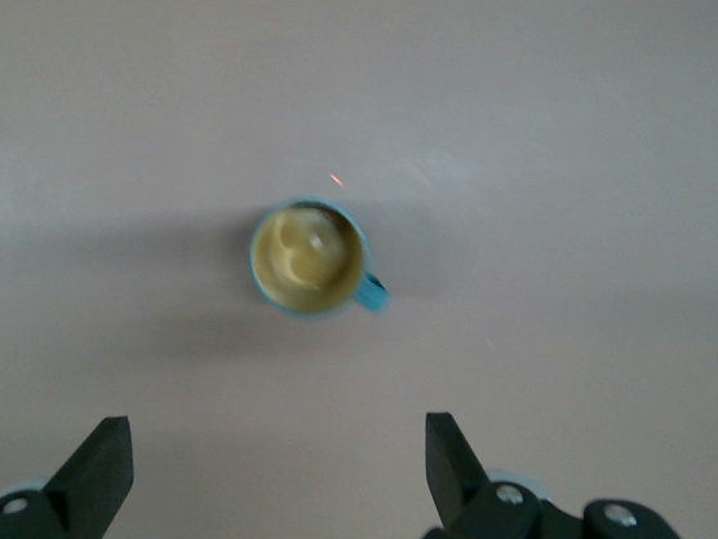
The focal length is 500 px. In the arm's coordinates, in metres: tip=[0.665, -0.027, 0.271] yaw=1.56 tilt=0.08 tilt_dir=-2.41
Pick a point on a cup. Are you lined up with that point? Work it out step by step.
Cup: pixel (306, 248)
Going straight down, the gripper lands at: (312, 297)
Offset right in the picture: about -0.005 m
Offset up in the picture: about 0.039 m
Picture right, in the arm's axes = (cos(yaw), sin(yaw)) = (cos(1.56), sin(1.56)) = (0.011, 1.000)
Picture up, in the arm's axes = (-sin(yaw), cos(yaw)) = (-1.000, 0.011)
Move = offset right * picture right + offset up * picture up = -0.005 * (0.011, 1.000) + 0.039 * (-1.000, 0.011) = (-0.039, -0.005) m
New position = tip + move = (0.665, -0.027) + (-0.039, -0.005) = (0.626, -0.032) m
Length of the move = sqrt((-0.039)^2 + (-0.005)^2) = 0.039 m
Lined up (within 0.02 m)? 0.039 >= 0.02, so no
